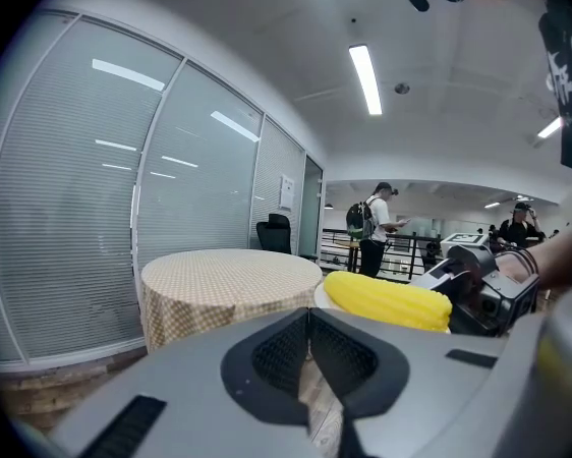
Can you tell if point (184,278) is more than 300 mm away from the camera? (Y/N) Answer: Y.
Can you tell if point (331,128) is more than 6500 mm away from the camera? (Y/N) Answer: N.
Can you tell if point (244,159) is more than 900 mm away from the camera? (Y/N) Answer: Y.
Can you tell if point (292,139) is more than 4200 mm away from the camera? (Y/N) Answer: N.
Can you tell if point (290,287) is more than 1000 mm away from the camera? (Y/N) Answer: N.
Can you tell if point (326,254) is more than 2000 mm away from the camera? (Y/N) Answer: Y.
